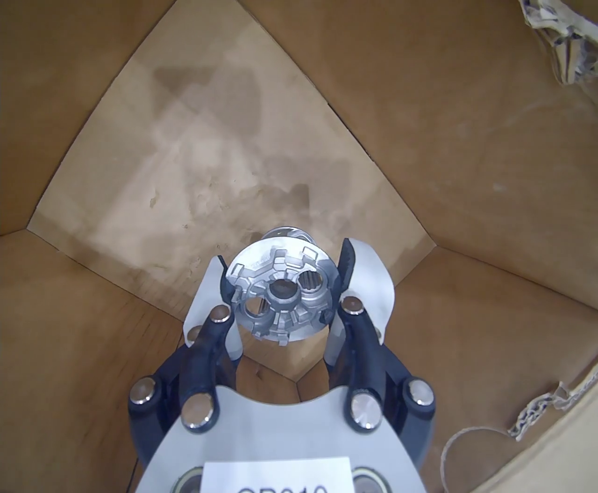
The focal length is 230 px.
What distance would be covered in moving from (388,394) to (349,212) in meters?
0.156

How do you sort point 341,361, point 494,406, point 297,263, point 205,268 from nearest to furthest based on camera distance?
point 341,361 < point 297,263 < point 494,406 < point 205,268

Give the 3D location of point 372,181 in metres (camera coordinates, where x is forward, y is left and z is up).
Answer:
(0.199, -0.072, 0.055)

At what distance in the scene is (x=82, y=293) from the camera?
0.506ft

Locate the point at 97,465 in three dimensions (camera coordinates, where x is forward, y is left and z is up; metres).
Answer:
(0.090, 0.087, -0.099)

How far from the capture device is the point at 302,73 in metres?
0.158

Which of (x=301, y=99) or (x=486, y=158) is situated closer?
(x=486, y=158)

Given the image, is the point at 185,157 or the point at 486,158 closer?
the point at 486,158

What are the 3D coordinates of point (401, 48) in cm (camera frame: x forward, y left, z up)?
(8.3, -4.4, 7.8)

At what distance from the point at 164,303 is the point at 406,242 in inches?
9.28

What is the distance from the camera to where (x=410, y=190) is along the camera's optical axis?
181mm

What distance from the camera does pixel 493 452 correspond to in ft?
0.380

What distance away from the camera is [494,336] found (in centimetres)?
15.2

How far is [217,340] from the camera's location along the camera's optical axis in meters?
0.076

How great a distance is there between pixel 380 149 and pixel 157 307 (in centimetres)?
22.4

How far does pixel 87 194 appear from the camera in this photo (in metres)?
0.158

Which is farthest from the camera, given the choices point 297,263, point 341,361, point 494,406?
point 494,406

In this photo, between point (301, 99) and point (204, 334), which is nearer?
point (204, 334)

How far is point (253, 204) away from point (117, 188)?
99 millimetres

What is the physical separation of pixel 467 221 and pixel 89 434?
0.248 meters

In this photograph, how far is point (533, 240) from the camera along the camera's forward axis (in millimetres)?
114

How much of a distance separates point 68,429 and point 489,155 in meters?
0.226

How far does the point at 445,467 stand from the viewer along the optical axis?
0.127m
